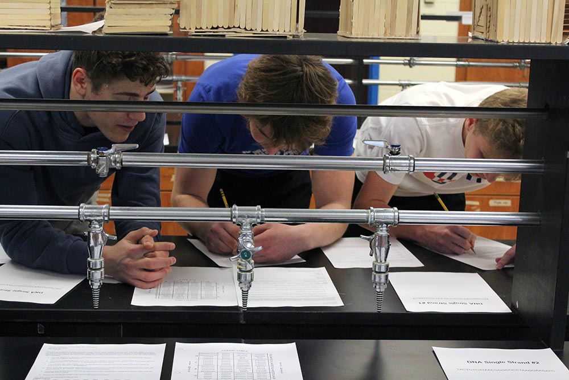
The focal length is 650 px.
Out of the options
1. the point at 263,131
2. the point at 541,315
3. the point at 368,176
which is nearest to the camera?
the point at 541,315

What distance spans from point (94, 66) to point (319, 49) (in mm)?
676

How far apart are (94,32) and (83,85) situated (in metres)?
0.51

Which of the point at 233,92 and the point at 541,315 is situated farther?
the point at 233,92

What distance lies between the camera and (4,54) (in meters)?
2.23

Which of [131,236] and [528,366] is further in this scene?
[131,236]

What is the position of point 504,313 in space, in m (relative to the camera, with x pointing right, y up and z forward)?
(0.46, -0.26, 1.38)

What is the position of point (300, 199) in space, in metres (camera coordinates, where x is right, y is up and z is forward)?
(0.05, -0.03, 2.24)

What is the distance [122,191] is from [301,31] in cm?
86

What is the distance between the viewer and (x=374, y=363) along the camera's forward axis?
47.8 inches

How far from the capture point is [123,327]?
1.32 metres

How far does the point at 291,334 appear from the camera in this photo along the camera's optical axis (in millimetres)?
1350

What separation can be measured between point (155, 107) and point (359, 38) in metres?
0.39

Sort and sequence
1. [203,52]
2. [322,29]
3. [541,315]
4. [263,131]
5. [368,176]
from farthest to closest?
[322,29], [368,176], [263,131], [541,315], [203,52]

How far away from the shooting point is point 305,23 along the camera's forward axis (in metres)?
3.04

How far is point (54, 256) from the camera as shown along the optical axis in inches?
58.3

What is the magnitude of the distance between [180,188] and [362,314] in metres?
0.77

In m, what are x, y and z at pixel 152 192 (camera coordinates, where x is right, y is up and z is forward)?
(-0.36, -0.01, 1.80)

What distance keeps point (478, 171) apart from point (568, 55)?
0.26 metres

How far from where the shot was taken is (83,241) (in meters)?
1.54

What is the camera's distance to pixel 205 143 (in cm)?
186

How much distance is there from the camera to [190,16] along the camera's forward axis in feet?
3.49

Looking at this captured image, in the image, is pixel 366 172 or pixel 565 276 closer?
pixel 565 276
